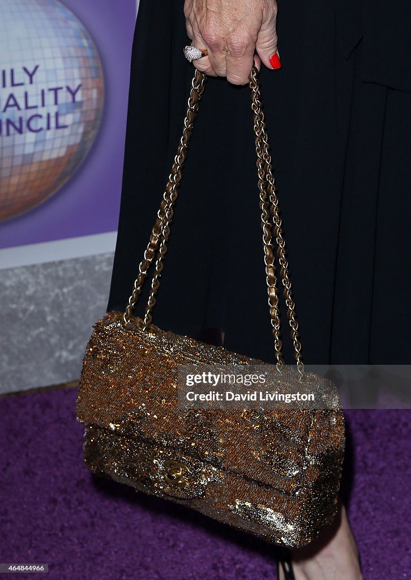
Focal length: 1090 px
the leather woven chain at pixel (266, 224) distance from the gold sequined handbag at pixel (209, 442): 21.5 centimeters
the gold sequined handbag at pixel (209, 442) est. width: 22.9 centimeters
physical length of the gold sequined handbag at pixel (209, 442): 43.6 centimeters
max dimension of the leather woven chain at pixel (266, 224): 29.5 centimeters
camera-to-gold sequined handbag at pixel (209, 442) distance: 102.2 centimeters
